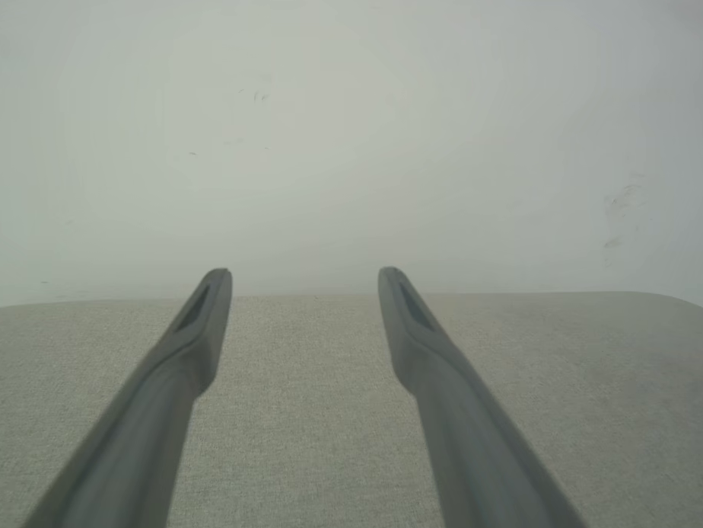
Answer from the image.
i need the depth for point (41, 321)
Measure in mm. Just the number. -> 399
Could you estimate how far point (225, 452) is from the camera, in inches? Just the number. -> 10.4
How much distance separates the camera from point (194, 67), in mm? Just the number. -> 528
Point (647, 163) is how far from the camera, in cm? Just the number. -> 77.1
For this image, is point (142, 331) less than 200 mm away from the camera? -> no
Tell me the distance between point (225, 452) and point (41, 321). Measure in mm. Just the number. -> 308
